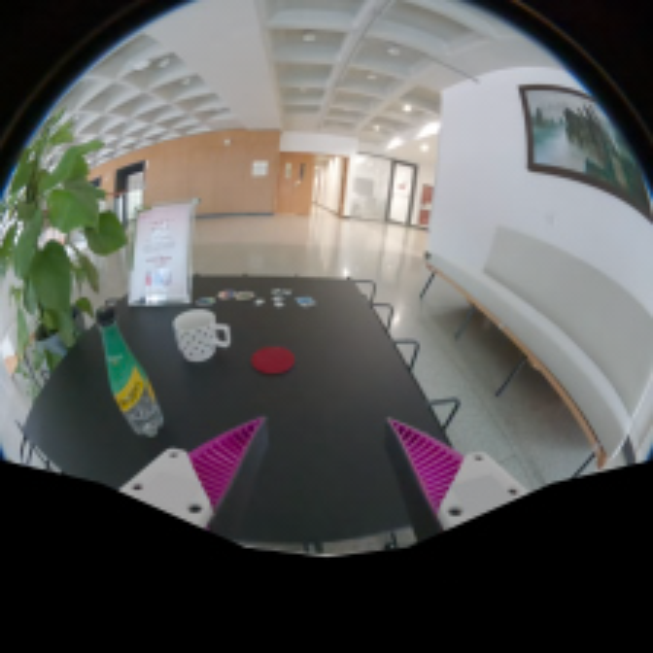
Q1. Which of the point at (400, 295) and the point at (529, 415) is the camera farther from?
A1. The point at (400, 295).

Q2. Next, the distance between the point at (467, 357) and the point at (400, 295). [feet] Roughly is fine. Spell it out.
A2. Three feet.

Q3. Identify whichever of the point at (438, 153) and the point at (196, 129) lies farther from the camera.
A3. The point at (196, 129).

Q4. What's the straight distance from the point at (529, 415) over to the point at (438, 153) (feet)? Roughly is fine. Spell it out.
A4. Twelve feet.

